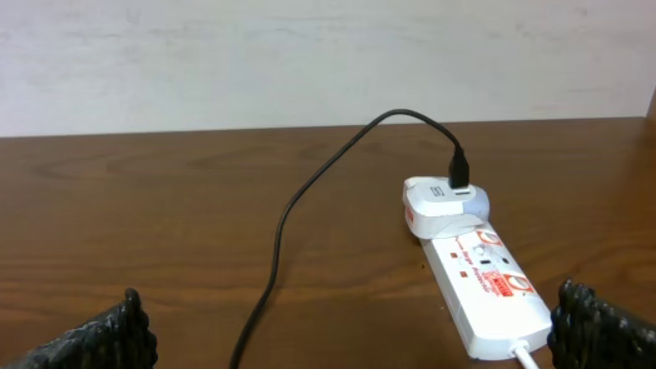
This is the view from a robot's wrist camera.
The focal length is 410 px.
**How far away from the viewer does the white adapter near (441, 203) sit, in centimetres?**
33.9

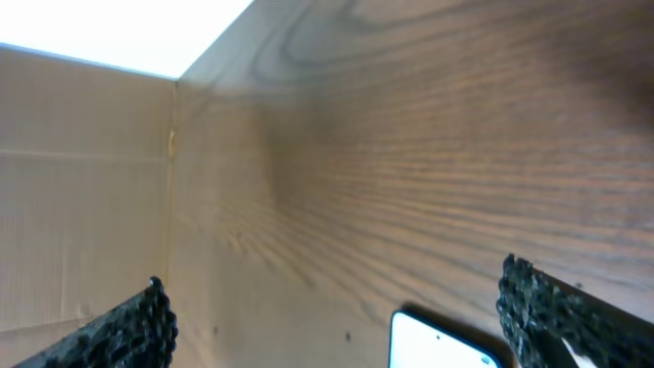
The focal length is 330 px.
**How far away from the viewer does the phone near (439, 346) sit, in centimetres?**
19.3

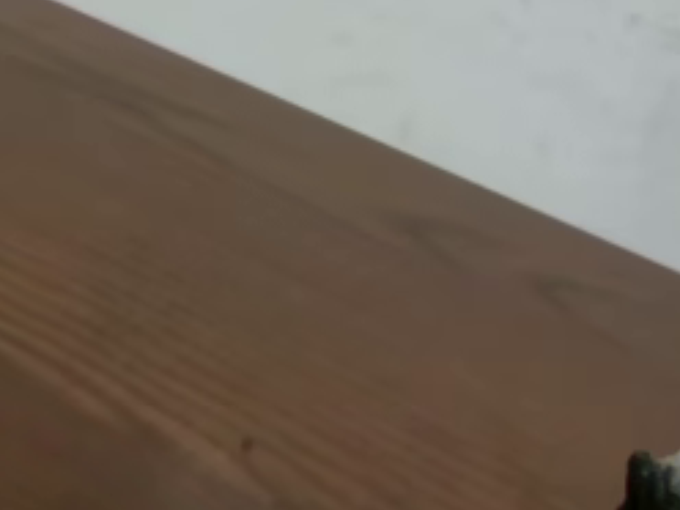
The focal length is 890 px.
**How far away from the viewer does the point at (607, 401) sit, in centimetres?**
46.6

